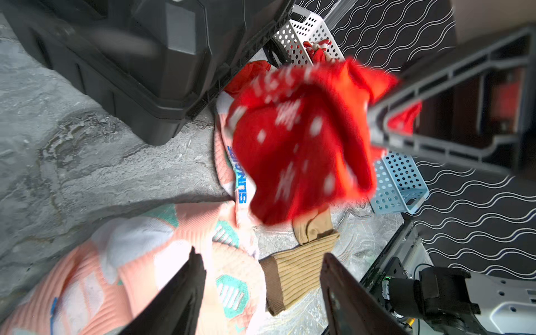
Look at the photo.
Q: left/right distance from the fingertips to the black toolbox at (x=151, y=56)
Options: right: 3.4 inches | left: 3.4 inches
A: left: 3.4 inches
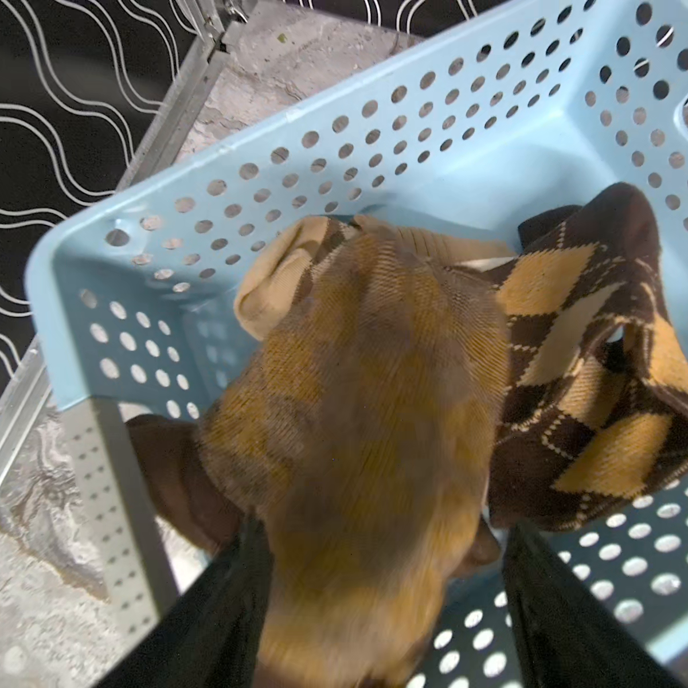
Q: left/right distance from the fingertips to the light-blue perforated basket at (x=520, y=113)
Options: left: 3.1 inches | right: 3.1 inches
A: right: 3.1 inches
